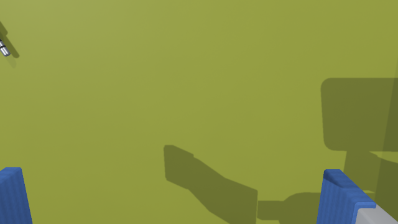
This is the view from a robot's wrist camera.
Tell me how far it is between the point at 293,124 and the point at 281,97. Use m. 0.019 metres
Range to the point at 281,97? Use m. 0.153 metres
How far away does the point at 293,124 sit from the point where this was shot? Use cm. 15.8 centimetres
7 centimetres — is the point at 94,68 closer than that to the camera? nope
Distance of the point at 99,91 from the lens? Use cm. 15.3 centimetres
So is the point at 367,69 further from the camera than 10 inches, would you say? nope
